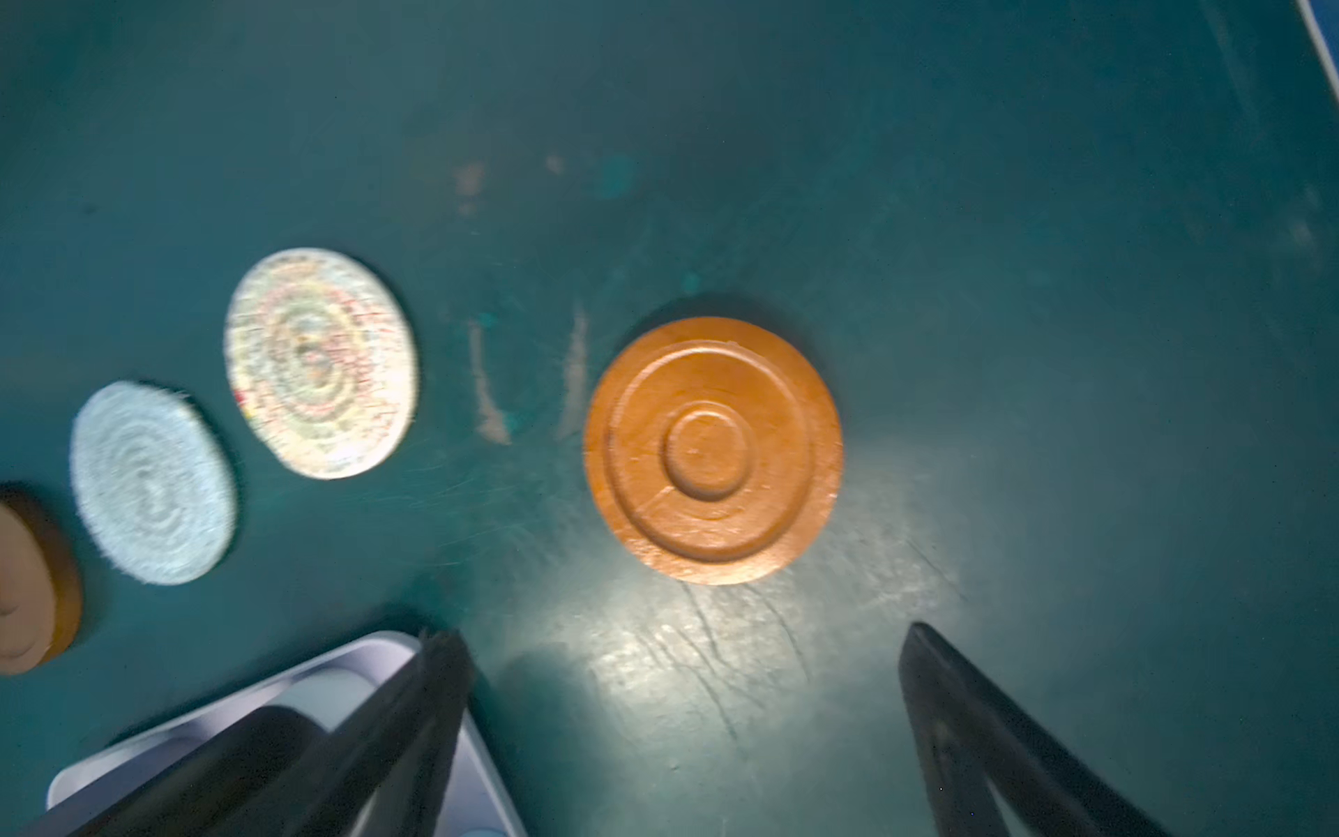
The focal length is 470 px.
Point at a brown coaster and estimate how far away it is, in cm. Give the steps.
Position in the image: (713, 425)
Edge pixels: (713, 317), (713, 584)
Size in pixels = 584 - 317 = 267 px
Actual size ≈ 10.8 cm
Depth = focal length × actual size / size in pixels = 470 × 10.8 / 267 = 19.0 cm
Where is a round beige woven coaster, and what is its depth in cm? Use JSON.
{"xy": [318, 341], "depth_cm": 23.0}
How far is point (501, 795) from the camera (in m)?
0.24
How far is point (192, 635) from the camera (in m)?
0.28
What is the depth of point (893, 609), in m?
0.20
